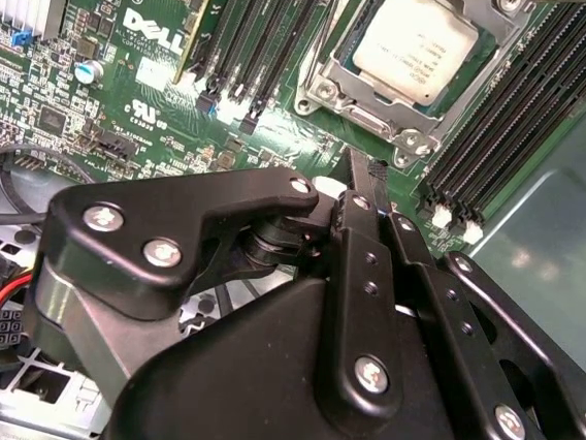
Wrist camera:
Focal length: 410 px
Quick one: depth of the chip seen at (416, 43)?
170mm.
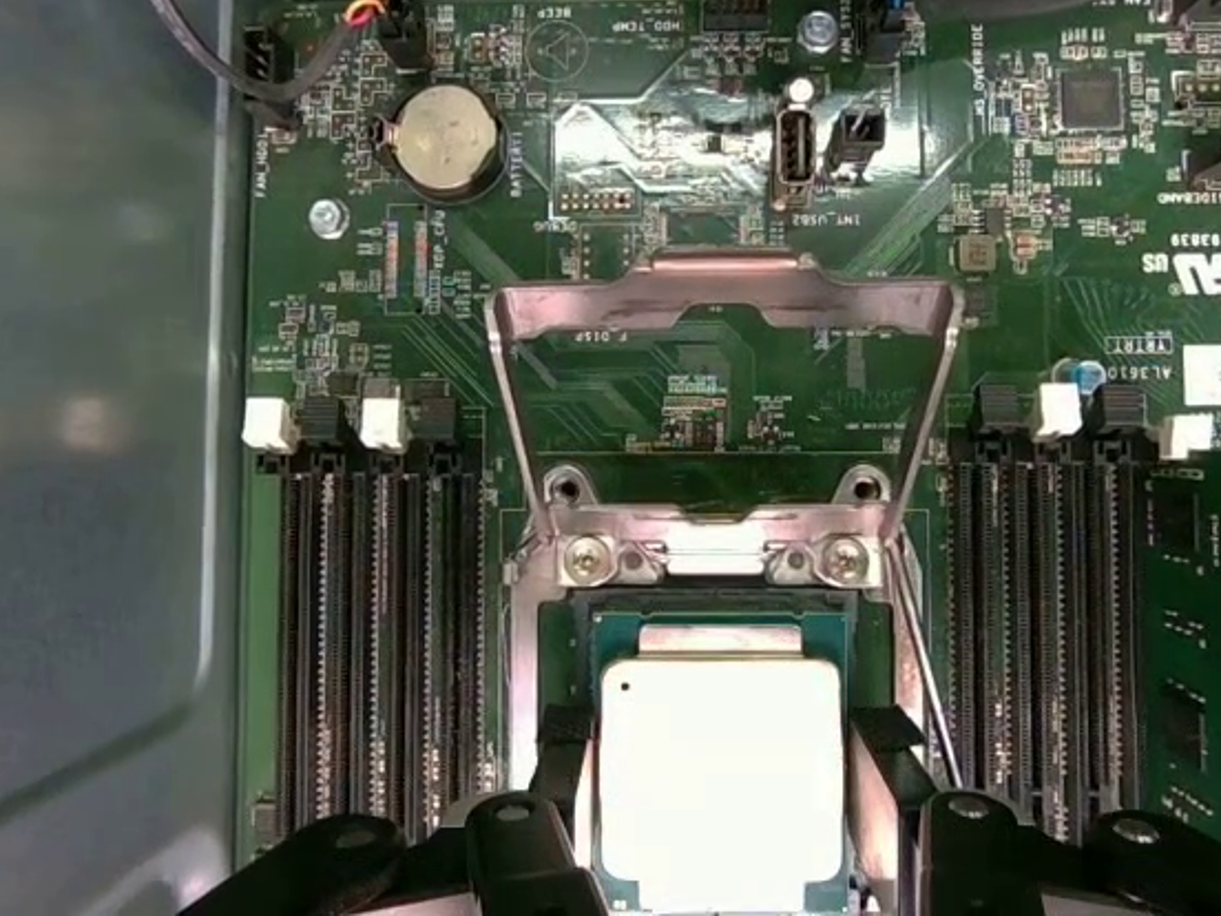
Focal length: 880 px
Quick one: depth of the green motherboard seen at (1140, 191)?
165mm.
